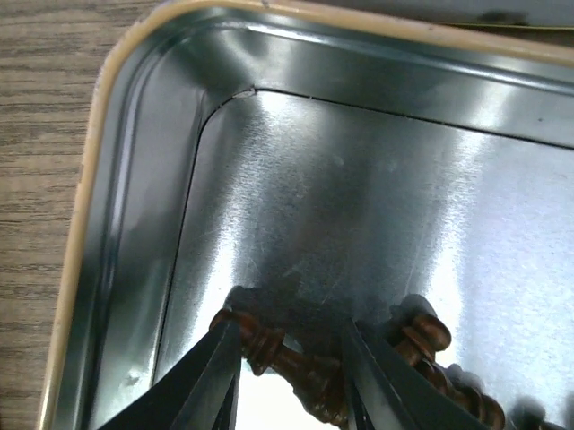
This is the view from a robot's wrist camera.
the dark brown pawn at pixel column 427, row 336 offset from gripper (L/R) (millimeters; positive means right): +40
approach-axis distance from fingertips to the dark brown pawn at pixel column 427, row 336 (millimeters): 5
